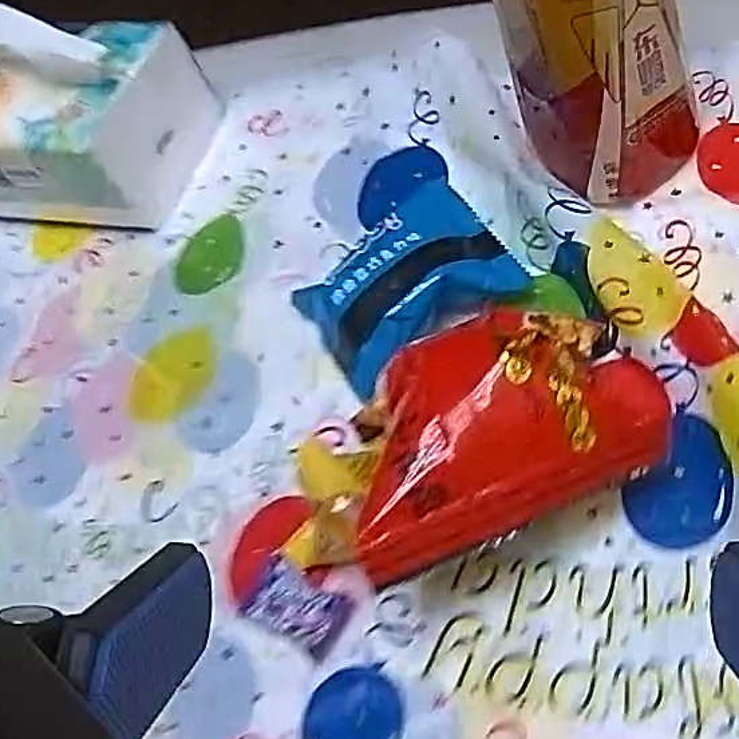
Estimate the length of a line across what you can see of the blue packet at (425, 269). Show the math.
Actual size ≈ 7.9 cm
Edge pixels: (324, 341), (485, 227)
Size in pixels = √((485 - 324)² + (341 - 227)²) = 197 px
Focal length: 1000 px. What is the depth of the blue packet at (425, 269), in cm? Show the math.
Depth = focal length × actual size / size in pixels = 1000 × 7.9 / 197 = 40.1 cm
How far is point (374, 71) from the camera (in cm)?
49.8
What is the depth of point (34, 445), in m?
0.430
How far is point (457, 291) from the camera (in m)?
0.385
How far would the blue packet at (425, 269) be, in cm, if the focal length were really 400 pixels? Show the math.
Depth = focal length × actual size / size in pixels = 400 × 7.9 / 197 = 16.0 cm
